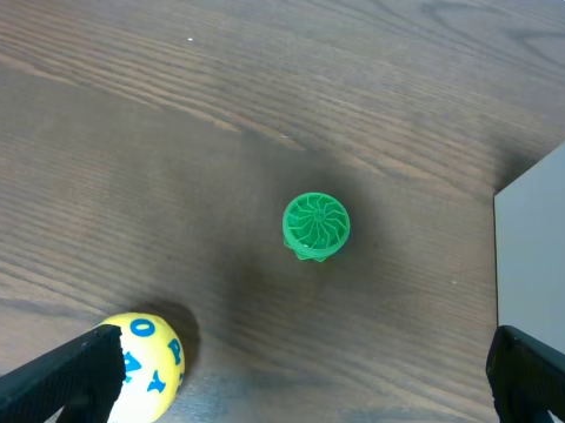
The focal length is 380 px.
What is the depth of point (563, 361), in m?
0.07
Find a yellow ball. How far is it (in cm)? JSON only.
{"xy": [150, 341], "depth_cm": 21.4}
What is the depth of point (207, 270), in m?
0.29
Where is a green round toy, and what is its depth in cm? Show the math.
Pixel: (314, 219)
Opposite edges: (283, 227), (350, 227)
Size in pixels = 350 - 283 = 67 px
Physical size ~ 5.1 cm
Depth = focal length * physical size / size in pixels = 380 * 5.1 / 67 = 28.9 cm
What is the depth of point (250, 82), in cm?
37.3
